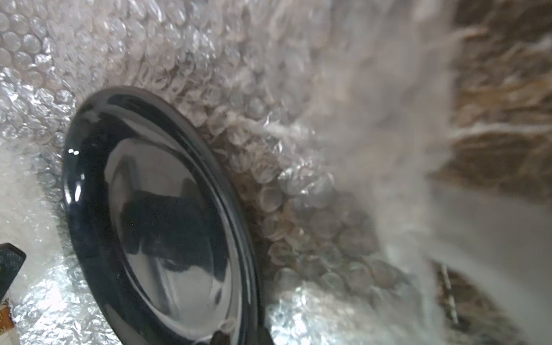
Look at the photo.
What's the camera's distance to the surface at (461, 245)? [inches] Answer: About 3.2 inches.
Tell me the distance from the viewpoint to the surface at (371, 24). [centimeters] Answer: I'd estimate 8.0 centimeters.
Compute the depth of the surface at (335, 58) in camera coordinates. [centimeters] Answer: About 8.6 centimeters.
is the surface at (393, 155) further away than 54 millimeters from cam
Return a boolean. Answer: true
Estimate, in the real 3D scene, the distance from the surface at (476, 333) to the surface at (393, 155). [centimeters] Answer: Around 5.2 centimeters.
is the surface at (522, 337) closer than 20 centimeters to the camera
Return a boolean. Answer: true
